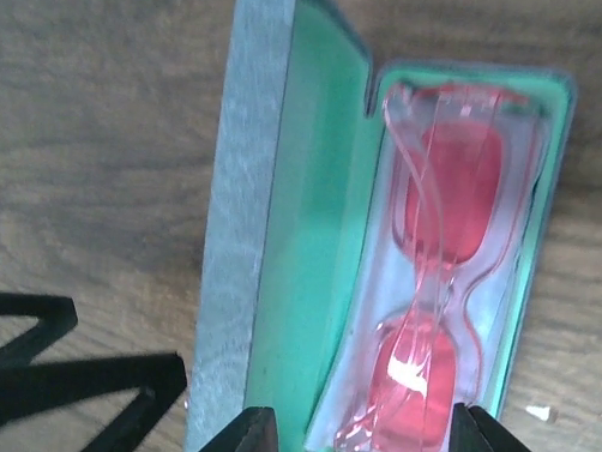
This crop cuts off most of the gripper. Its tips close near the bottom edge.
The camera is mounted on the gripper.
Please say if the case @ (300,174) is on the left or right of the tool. Left.
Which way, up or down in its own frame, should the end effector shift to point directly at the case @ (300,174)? Up.
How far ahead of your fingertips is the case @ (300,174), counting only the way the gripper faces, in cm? 5.5 cm.
